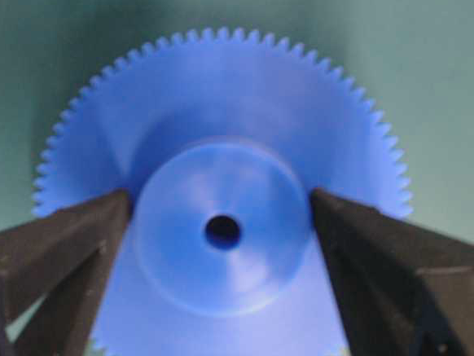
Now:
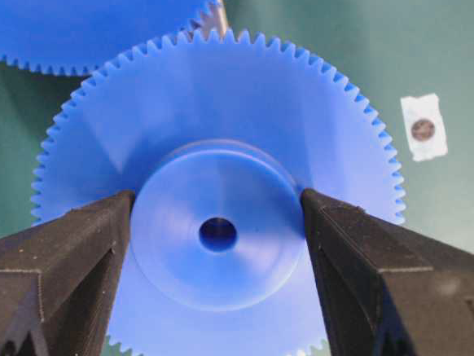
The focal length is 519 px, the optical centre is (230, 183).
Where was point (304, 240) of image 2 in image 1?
moved
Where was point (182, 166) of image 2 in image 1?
moved
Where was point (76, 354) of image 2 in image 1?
on the gripper
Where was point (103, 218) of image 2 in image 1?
moved
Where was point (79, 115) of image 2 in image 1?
moved
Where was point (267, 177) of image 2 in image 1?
moved
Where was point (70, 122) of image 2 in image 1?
moved
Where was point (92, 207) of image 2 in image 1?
moved
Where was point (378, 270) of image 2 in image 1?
on the gripper
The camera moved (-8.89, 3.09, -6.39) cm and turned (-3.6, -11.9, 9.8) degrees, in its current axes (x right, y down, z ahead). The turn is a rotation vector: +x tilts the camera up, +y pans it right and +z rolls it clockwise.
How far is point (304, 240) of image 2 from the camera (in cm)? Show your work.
In image 1: it moved, so can't triangulate
Depth by eye ≈ 16.0 cm
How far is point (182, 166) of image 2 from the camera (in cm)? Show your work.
In image 1: it moved, so can't triangulate
Depth by eye ≈ 15.2 cm
